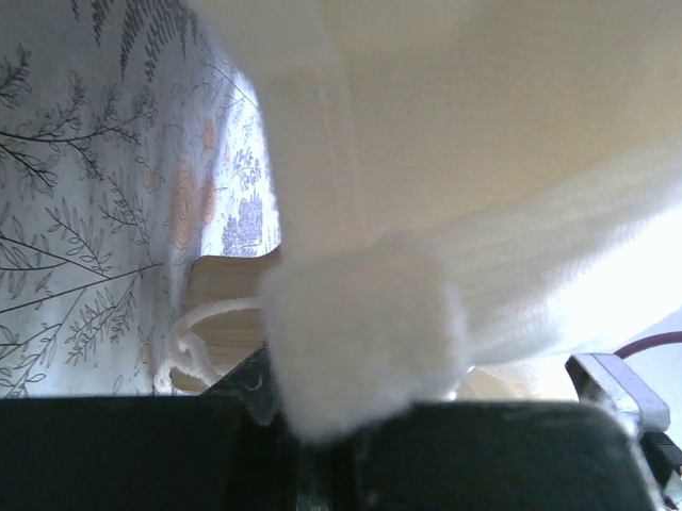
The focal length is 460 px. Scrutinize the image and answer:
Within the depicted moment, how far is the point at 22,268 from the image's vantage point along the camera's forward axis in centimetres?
11.6

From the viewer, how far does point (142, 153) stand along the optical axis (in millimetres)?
181

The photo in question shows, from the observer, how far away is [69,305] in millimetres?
137

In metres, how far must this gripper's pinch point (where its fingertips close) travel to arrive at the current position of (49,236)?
0.081

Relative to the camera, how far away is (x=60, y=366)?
0.441 ft

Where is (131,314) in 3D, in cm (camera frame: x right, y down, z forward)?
(-8.5, 2.4, 18.1)

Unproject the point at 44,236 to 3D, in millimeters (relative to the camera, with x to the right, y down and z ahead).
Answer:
(-83, -5, 123)

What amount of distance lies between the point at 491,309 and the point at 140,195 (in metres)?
0.155

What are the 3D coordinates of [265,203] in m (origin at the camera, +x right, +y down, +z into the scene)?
(-0.077, -0.053, 0.464)

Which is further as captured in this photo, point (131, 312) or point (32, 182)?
point (131, 312)

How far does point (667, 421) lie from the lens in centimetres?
18.1

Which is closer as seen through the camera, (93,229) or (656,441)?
(93,229)

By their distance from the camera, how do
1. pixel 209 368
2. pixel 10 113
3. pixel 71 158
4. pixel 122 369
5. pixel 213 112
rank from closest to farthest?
pixel 10 113
pixel 71 158
pixel 122 369
pixel 209 368
pixel 213 112

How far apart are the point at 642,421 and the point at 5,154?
22.7cm

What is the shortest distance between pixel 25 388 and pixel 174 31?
0.163 metres

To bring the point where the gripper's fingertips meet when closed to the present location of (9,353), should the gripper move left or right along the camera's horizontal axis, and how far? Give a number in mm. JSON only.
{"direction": "left", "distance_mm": 75}

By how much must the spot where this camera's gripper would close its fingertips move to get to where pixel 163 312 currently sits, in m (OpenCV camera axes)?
(-0.074, 0.007, 0.065)

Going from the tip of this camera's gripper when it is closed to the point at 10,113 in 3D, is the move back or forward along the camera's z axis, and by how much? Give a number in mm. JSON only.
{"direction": "back", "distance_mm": 41}

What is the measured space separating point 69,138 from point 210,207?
0.146 metres

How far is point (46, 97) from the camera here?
121 millimetres

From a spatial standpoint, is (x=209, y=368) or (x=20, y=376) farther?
(x=209, y=368)

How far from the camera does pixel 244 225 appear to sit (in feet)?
1.231

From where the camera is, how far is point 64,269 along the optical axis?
0.134 metres

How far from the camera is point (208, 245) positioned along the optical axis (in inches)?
11.01

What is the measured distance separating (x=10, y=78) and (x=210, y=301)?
15.7 centimetres

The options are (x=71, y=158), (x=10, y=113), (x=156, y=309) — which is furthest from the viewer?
(x=156, y=309)

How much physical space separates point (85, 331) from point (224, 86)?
0.199m
